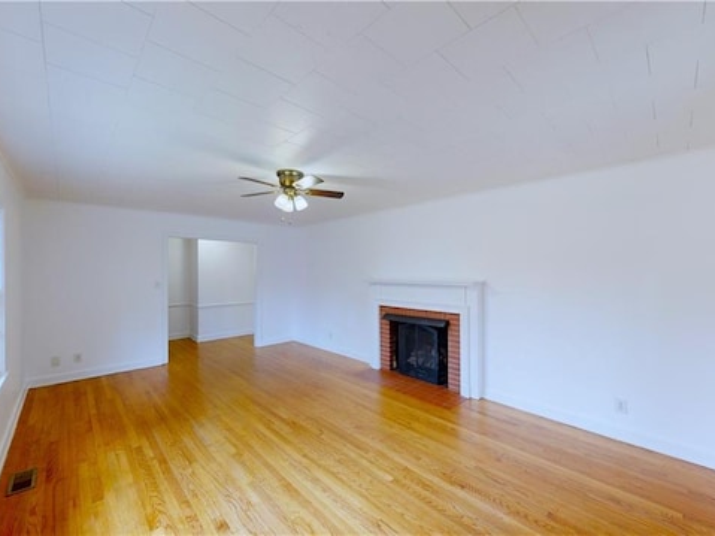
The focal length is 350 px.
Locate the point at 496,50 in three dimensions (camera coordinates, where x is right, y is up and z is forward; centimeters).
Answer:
(55, 87, 144)

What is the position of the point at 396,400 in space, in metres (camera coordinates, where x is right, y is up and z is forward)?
(0.42, -1.45, 3.89)

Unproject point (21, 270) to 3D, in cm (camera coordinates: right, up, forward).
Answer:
(-389, -4, 399)

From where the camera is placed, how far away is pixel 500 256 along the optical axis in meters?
3.87

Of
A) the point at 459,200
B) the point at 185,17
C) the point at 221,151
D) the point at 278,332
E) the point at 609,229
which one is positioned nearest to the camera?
the point at 185,17

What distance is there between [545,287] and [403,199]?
186cm

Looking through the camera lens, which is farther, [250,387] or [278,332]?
[278,332]

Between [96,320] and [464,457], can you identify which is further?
[96,320]

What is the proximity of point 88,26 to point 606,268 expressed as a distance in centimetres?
375

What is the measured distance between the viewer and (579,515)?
2116 millimetres

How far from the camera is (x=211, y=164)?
114 inches

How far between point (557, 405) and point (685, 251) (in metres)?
1.68

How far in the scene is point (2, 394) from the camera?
2.72 m

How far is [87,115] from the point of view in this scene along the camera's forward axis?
1.97 metres

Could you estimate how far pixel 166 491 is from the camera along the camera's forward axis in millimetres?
2271

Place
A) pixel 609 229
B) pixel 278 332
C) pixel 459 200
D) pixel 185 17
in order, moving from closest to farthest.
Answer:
pixel 185 17 < pixel 609 229 < pixel 459 200 < pixel 278 332

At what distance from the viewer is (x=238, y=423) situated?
330cm

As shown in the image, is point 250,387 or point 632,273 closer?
point 632,273

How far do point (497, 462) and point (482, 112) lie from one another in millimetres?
2443

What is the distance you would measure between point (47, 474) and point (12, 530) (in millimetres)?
598

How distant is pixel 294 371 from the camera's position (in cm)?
501

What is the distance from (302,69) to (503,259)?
302 centimetres

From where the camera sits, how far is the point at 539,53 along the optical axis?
1.47 m
